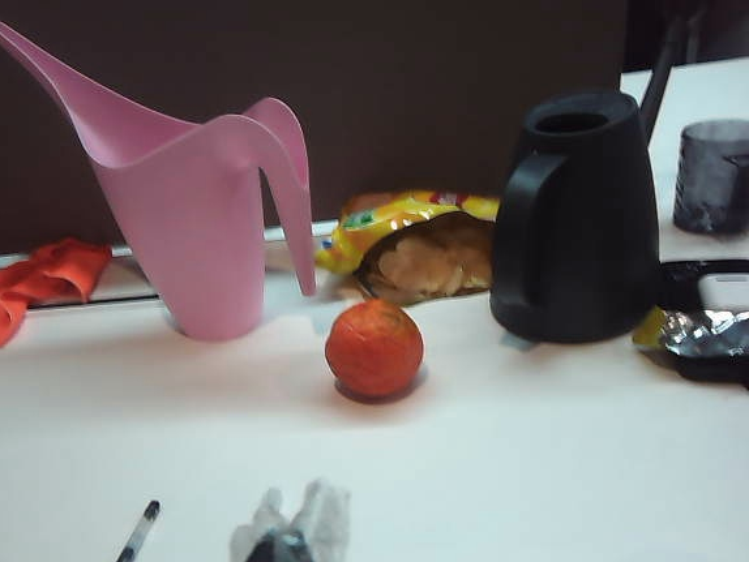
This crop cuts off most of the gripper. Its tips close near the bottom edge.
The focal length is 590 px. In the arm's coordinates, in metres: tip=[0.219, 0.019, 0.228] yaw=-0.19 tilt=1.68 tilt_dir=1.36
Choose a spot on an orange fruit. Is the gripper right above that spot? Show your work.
Orange fruit: at (373, 344)
Where the gripper would land: below the image
Error right in the image ≈ 0.007 m
Error up in the image ≈ 0.303 m
Image right, in the arm's axes = (cos(yaw), sin(yaw)) = (cos(-0.19), sin(-0.19)) = (0.982, -0.189)
Image up, in the arm's axes = (-sin(yaw), cos(yaw)) = (0.189, 0.982)
Move = error right · image right + error up · image up = 0.007 · (0.982, -0.189) + 0.303 · (0.189, 0.982) = (0.064, 0.296) m
New position = tip + move = (0.219, 0.019) + (0.064, 0.296) = (0.283, 0.315) m
Length of the move = √(0.064² + 0.296²) = 0.303 m
Lined up (within 0.02 m)? 0.303 ≥ 0.02, so no
